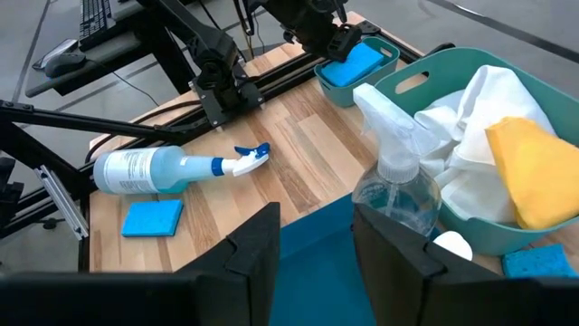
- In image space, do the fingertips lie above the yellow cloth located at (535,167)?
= no
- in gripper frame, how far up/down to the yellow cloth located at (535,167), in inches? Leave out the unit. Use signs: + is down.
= 2.6
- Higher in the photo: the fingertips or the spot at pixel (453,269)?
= the fingertips
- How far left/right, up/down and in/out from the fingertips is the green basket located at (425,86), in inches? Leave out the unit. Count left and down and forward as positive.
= [-8.1, -0.3, 15.2]
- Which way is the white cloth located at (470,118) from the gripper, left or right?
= right
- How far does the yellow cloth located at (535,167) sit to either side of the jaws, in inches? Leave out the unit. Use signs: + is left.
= -10.7
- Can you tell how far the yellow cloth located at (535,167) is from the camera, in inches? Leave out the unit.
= 13.2
